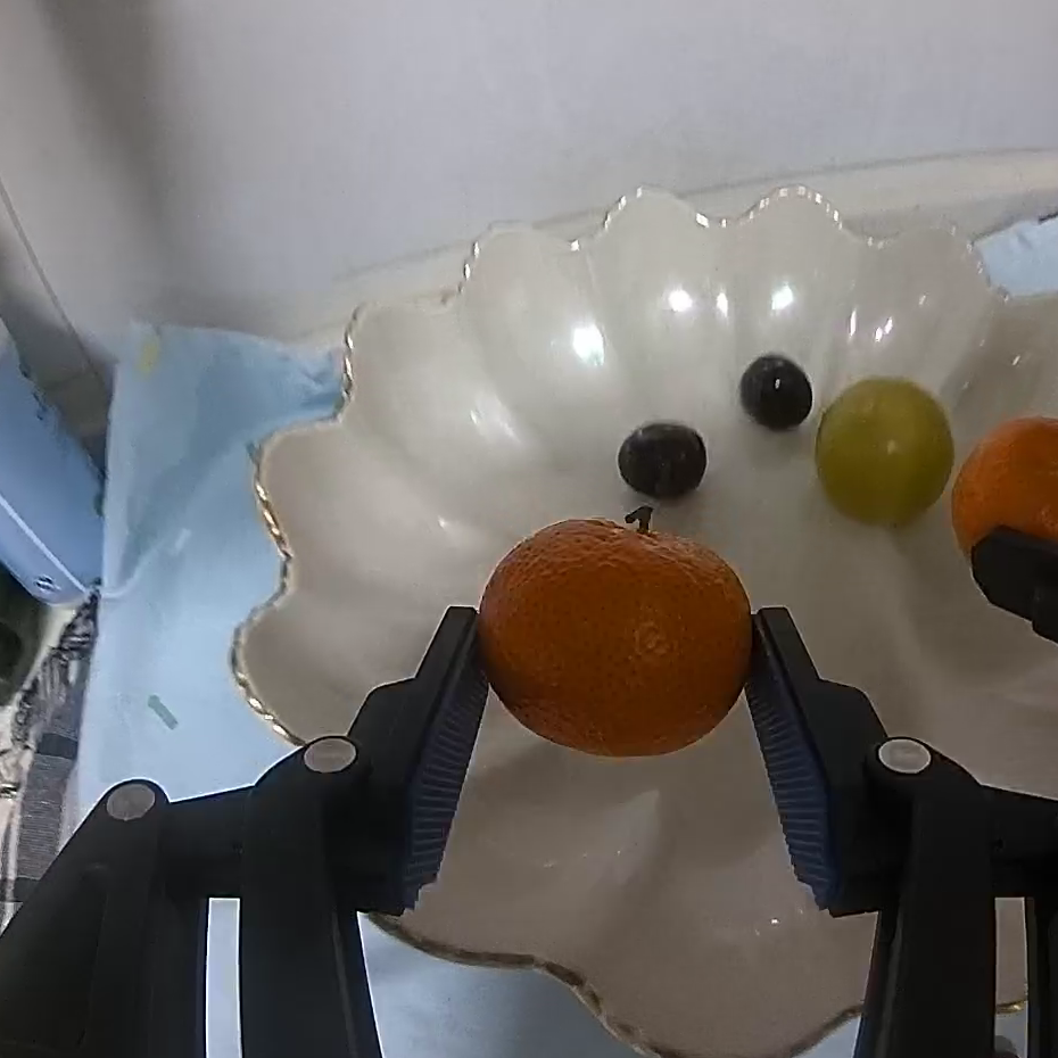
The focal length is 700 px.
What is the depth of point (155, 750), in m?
0.183
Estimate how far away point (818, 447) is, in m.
0.226
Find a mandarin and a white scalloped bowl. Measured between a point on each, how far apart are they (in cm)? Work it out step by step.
Mandarin: pixel (619, 635), depth ≈ 10.1 cm
White scalloped bowl: pixel (420, 470), depth ≈ 22.5 cm
Gap in the image plane ≈ 6.8 cm
Depth gap = 22.5 - 10.1 = 12.4 cm
Total distance = √(gap in the image plane² + depth gap²) = √(6.8² + 12.4²) = 14.1 cm
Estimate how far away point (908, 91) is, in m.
0.290
